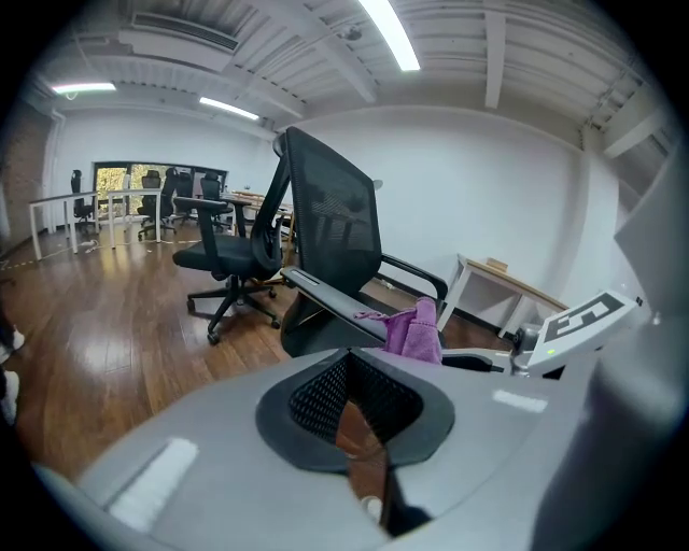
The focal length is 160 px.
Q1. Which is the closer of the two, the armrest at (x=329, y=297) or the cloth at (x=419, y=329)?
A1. The cloth is nearer.

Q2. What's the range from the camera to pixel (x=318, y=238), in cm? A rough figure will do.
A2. It's about 37 cm away.

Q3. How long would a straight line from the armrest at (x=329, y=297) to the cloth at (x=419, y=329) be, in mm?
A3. Approximately 158 mm.

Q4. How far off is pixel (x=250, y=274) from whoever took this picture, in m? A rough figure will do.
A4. Roughly 0.79 m from the viewpoint.

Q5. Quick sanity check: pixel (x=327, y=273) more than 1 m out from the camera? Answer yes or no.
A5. no

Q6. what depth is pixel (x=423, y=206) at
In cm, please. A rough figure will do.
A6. It's roughly 190 cm from the lens.

